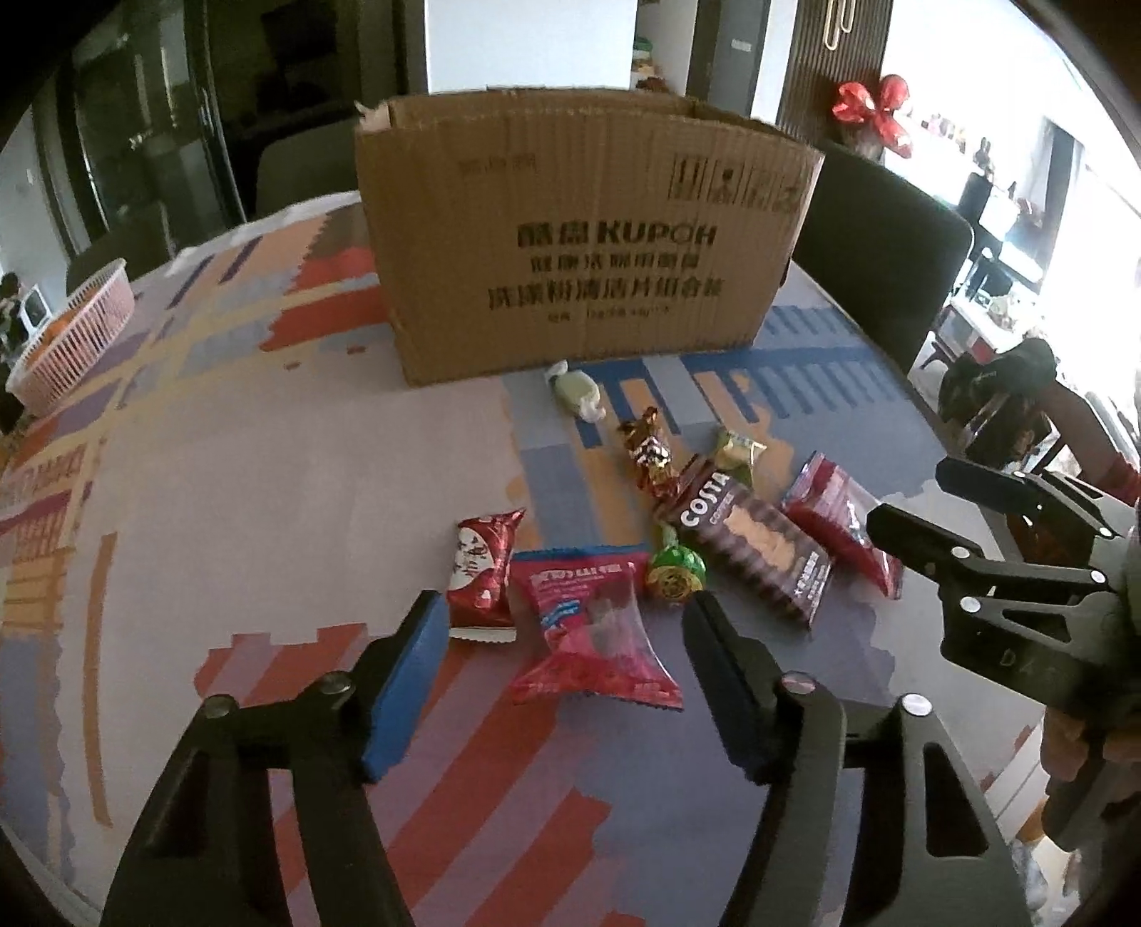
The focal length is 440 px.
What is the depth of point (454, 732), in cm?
14.6
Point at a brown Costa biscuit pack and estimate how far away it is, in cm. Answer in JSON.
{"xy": [749, 546], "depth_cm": 17.9}
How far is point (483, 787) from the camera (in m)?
0.134
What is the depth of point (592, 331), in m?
0.239
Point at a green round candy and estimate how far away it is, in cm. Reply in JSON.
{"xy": [674, 571], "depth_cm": 16.4}
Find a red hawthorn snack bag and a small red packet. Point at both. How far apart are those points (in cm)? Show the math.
Red hawthorn snack bag: at (846, 525), depth ≈ 18.3 cm
Small red packet: at (482, 571), depth ≈ 16.4 cm
Gap in the image plane ≈ 17.0 cm
Depth gap = 18.3 − 16.4 = 1.9 cm
Distance = √(gap in the image plane² + depth gap²) = √(17.0² + 1.9²) = 17.1 cm
